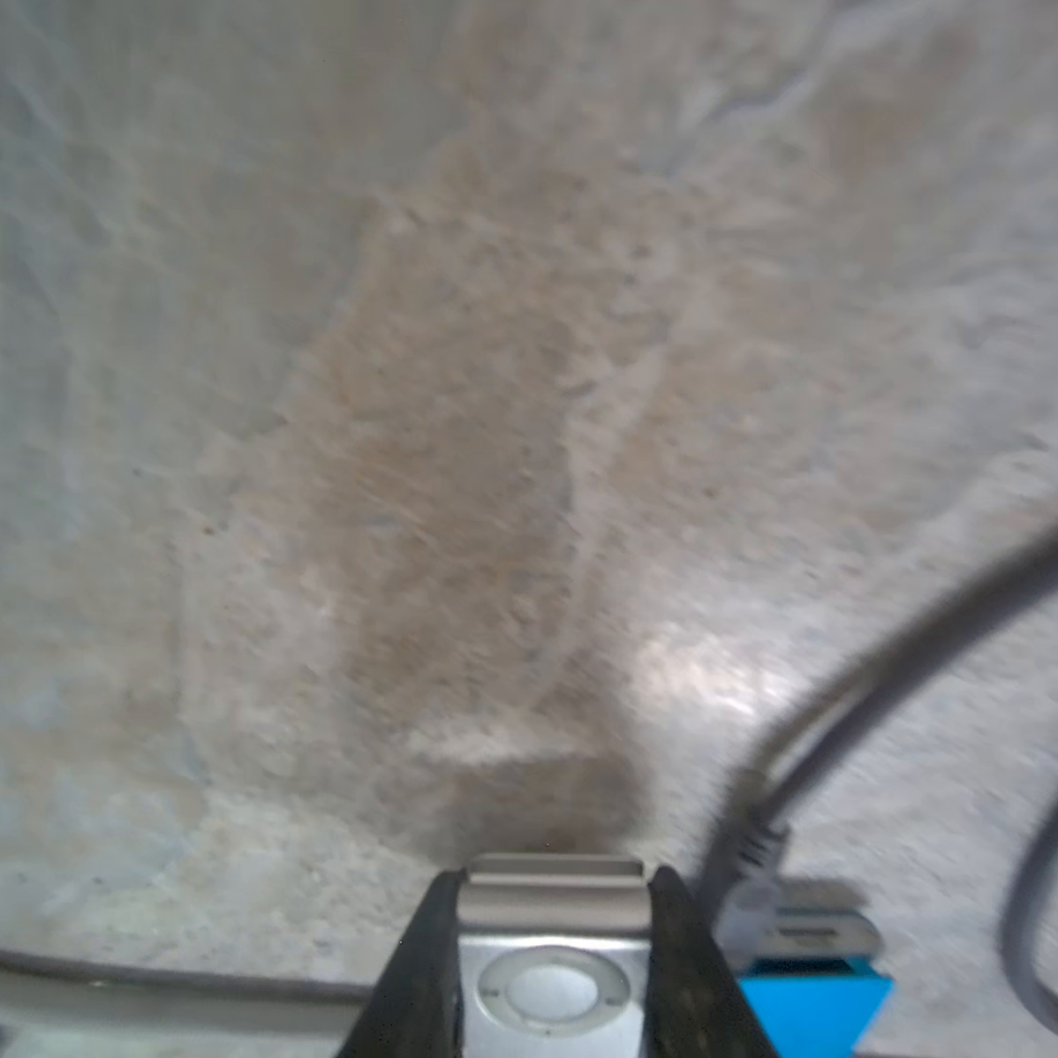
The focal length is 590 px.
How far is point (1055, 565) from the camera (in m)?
0.081
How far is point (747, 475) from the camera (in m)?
0.073
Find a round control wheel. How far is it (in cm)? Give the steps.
Location: (549, 989)
Endpoints: (477, 991), (629, 991)
Apparent size = 629 - 477 = 152 px
Real size ~ 2.0 cm
Depth = focal length * real size / apparent size = 590 * 2.0 / 152 = 7.8 cm
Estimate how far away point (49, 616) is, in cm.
7.5
